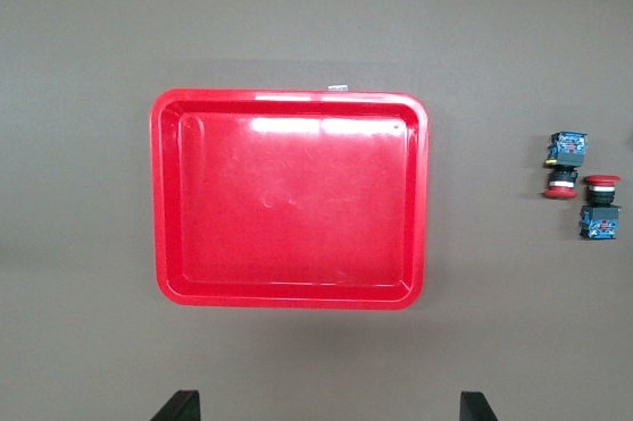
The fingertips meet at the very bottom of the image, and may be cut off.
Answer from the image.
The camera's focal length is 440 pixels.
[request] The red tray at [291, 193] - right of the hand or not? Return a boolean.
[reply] False
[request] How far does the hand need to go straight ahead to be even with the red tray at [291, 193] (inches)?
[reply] Around 16.3 inches
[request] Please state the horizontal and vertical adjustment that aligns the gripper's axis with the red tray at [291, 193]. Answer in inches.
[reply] Left by 3.1 inches, then up by 3.2 inches
